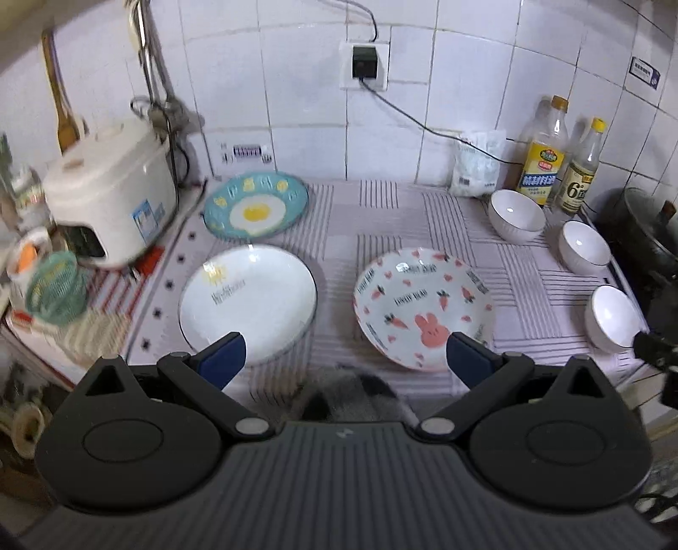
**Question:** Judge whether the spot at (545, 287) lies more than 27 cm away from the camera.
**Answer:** Yes

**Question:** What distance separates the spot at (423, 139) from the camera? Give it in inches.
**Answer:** 23.4 in

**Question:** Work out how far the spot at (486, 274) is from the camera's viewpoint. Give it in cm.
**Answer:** 49.6 cm

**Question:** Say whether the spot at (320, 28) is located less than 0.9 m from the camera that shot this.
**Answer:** Yes

